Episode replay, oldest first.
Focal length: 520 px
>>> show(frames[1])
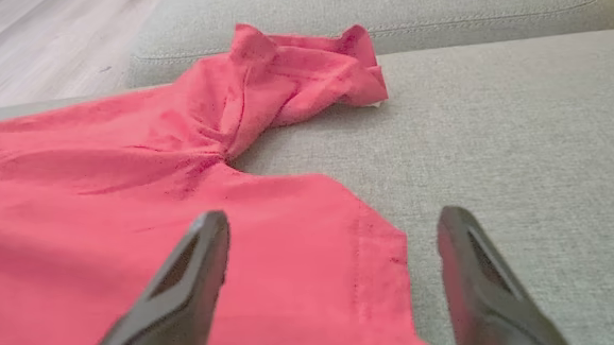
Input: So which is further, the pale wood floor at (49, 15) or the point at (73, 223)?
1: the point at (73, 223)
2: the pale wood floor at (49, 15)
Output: 2
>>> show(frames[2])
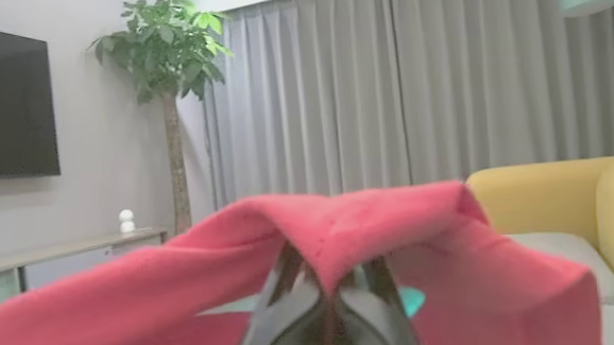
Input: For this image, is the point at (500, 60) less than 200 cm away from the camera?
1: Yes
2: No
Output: 2
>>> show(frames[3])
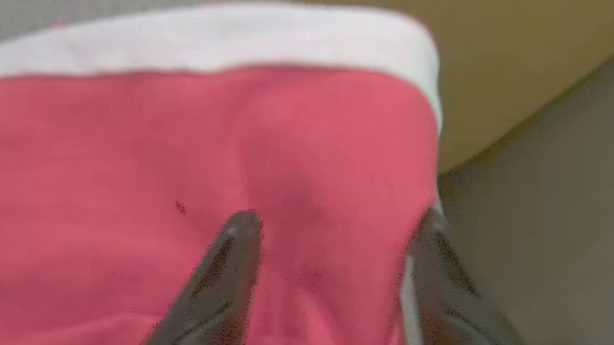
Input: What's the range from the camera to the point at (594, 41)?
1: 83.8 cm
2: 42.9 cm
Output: 2
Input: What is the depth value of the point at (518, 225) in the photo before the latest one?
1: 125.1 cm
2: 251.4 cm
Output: 2
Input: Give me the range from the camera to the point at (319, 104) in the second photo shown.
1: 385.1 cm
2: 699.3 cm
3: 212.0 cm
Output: 1
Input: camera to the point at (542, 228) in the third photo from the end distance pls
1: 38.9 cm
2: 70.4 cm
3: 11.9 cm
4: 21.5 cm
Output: 4
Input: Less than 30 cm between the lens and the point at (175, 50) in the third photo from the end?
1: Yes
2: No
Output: 2
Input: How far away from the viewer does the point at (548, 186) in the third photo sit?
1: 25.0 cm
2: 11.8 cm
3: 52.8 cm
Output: 3
